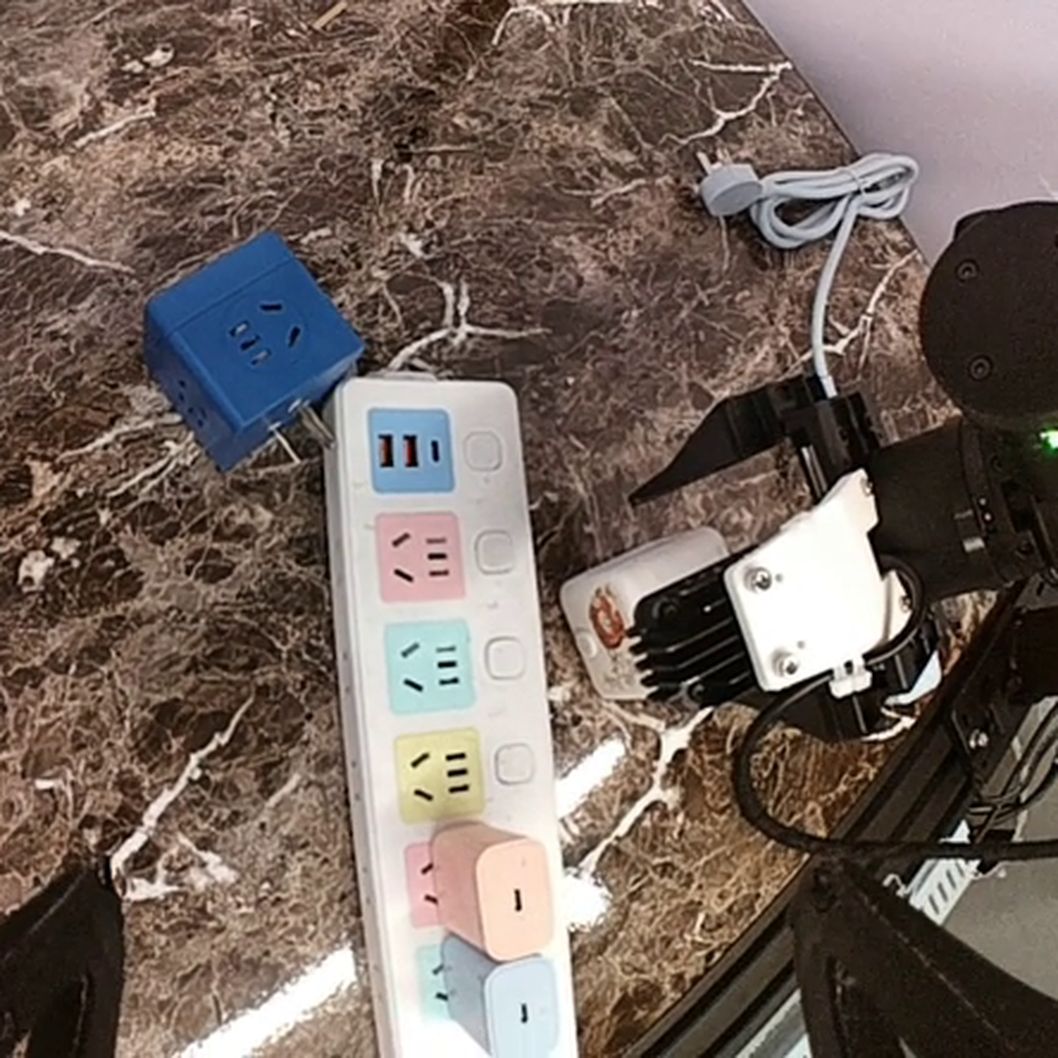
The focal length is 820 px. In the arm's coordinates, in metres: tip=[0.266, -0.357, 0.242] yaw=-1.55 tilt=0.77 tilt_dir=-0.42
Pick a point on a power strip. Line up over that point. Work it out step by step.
Power strip: at (430, 532)
Where the gripper would land: (243, 776)
Error right in the image ≈ 0.067 m
Error up in the image ≈ 0.095 m
Image right, in the arm's axes = (cos(yaw), sin(yaw)) = (cos(-1.55), sin(-1.55)) = (0.021, -1.000)
Image up, in the arm's axes = (-sin(yaw), cos(yaw)) = (1.000, 0.021)
Move = error right × image right + error up × image up = 0.067 × (0.021, -1.000) + 0.095 × (1.000, 0.021) = (0.096, -0.065) m
Target = tip + move = (0.266, -0.357) + (0.096, -0.065) = (0.362, -0.422) m
Length of the move = √(0.096² + (-0.065)²) = 0.116 m
Lined up already (within 0.02 m)? 0.116 ≥ 0.02, so no
